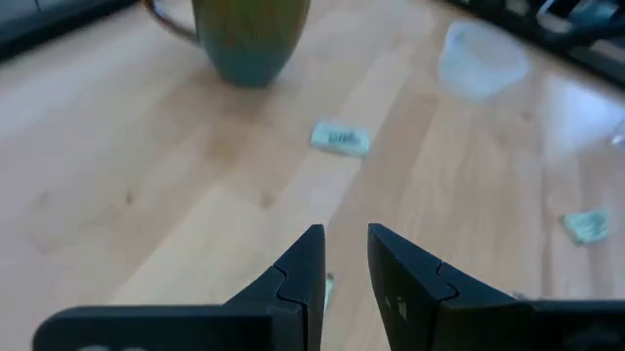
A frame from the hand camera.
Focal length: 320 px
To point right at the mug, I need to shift 2.6 inches to the left and 3.1 inches up.
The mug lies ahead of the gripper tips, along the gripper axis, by 7.3 inches.
